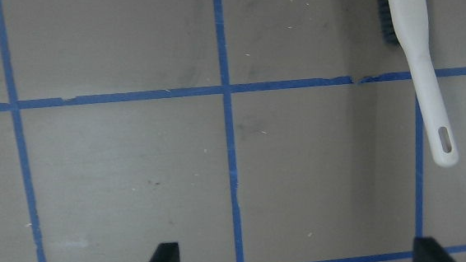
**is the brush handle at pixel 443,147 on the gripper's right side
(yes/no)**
yes

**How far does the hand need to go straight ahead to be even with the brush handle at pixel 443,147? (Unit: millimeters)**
238

